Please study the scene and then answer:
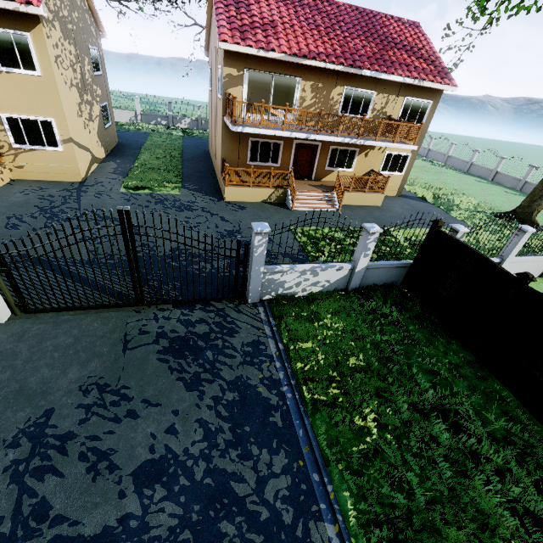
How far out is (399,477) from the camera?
4.96 metres

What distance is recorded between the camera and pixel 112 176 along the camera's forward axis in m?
15.5

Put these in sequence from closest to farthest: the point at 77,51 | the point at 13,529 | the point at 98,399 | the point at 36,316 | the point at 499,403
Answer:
the point at 13,529 → the point at 98,399 → the point at 499,403 → the point at 36,316 → the point at 77,51

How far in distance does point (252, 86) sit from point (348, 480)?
72.3ft

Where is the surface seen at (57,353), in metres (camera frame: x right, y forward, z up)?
(-4.78, 6.06, -1.83)

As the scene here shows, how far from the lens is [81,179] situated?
46.6 feet

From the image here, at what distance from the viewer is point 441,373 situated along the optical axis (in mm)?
6766

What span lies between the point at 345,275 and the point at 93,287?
25.2ft

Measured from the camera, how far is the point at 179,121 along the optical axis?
29703 mm

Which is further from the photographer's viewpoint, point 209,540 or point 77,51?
point 77,51

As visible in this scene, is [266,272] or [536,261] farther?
[536,261]

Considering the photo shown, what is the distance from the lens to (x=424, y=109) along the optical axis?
16609 mm

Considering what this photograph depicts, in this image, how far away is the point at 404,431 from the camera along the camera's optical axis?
5.71m

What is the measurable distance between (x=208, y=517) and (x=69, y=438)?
2770mm

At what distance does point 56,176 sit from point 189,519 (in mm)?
16246

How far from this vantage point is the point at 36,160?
1327 cm

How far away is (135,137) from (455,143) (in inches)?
1371

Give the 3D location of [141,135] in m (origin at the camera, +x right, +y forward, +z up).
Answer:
(-11.98, 24.97, 12.52)

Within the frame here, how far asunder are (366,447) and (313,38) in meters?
17.5

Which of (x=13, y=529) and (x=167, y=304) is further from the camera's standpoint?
(x=167, y=304)

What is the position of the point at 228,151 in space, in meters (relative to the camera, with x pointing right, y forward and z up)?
(-2.40, 15.20, 6.72)

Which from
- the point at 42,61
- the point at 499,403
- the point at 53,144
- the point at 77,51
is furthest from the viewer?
the point at 77,51

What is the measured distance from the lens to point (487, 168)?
93.7 feet
